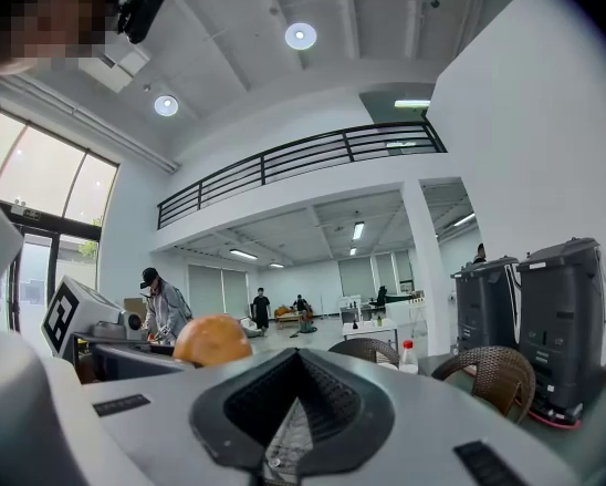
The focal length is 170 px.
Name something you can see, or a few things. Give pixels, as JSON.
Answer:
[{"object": "orange", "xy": [211, 338]}]

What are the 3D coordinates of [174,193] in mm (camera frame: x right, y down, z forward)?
(-3090, -1290, 3416)

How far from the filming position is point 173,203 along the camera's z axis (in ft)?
10.714

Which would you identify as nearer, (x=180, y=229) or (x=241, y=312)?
(x=180, y=229)

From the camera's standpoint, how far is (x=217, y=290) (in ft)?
16.381

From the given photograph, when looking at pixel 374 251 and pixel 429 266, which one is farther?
pixel 374 251

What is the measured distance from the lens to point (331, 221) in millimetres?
3664

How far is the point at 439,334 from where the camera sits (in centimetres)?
147.9

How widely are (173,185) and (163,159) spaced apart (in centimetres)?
78.3

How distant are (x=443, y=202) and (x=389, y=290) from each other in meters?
3.235

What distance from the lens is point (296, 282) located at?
5.523 metres

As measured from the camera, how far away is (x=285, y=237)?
4.179m

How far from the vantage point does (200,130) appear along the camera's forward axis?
352.0 centimetres

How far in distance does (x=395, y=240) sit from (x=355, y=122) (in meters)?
3.860

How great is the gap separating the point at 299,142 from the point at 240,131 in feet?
5.006

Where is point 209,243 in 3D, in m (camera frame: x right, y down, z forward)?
(-2.337, -0.042, 3.860)

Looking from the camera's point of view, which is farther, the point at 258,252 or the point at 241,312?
the point at 241,312

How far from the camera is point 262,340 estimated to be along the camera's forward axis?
157.38 inches
